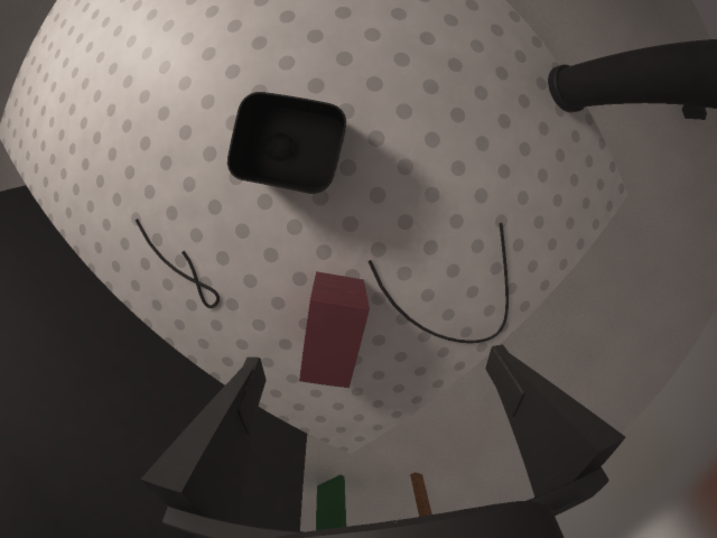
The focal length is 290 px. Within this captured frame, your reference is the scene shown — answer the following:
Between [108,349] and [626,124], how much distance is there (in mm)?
2486

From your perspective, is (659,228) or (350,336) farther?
(659,228)

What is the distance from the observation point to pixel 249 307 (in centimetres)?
46.2

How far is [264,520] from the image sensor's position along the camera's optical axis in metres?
0.49

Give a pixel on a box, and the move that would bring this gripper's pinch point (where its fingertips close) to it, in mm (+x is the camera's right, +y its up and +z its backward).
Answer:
[334,330], offset (-40, -41, -264)

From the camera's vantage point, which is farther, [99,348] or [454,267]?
[99,348]

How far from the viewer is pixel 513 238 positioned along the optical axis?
0.45 metres

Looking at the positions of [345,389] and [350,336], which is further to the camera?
[345,389]

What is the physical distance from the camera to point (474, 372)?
4.839ft

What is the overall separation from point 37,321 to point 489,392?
2.08m

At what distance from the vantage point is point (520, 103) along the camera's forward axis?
1.197ft

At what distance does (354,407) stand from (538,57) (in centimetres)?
76.3

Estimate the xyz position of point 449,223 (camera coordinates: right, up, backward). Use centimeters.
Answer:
(14.3, 7.1, -43.2)

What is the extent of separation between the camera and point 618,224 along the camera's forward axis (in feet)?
3.97

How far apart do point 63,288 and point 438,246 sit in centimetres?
93.9

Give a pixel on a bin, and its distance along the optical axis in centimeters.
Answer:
(305, 132), 37.0 centimeters

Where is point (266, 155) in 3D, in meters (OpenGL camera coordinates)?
(-0.133, 0.163, -0.377)

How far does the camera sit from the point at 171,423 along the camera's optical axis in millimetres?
533

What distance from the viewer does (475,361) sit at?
535 millimetres
